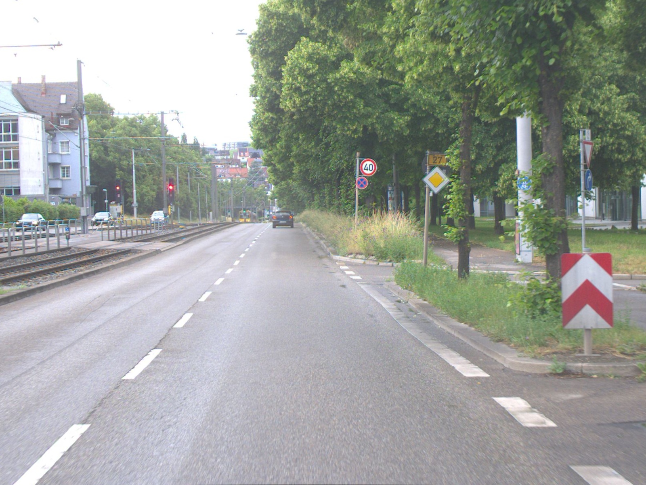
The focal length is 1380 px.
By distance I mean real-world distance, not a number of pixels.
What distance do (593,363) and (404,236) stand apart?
2820 cm

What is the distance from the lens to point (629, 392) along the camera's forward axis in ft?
38.4

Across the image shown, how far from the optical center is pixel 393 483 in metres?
7.83

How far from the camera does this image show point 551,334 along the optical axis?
1445 cm

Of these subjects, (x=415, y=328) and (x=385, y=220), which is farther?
(x=385, y=220)

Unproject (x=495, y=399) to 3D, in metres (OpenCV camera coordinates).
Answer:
(1.37, 1.24, 11.04)

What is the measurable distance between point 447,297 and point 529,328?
289 inches

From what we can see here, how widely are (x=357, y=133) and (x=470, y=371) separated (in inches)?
1563

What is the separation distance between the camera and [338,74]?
1985 inches

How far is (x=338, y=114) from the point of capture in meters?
54.9

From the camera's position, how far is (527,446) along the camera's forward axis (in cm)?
902

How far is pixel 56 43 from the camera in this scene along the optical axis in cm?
3571

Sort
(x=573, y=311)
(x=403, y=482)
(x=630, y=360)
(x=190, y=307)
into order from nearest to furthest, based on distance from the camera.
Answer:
(x=403, y=482) < (x=630, y=360) < (x=573, y=311) < (x=190, y=307)

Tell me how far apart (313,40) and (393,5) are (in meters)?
23.2

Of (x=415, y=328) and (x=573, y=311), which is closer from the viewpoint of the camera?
(x=573, y=311)

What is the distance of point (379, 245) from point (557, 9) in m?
28.4

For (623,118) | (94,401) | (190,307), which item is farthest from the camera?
(623,118)

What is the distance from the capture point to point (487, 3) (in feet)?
53.4

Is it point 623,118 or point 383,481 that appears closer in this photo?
point 383,481

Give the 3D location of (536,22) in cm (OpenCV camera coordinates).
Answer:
(246, -252, 1597)

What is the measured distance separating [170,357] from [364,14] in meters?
14.9

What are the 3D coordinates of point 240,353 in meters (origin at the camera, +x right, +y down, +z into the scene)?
(-0.90, 1.19, 15.01)

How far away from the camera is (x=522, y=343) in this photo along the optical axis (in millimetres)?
15110
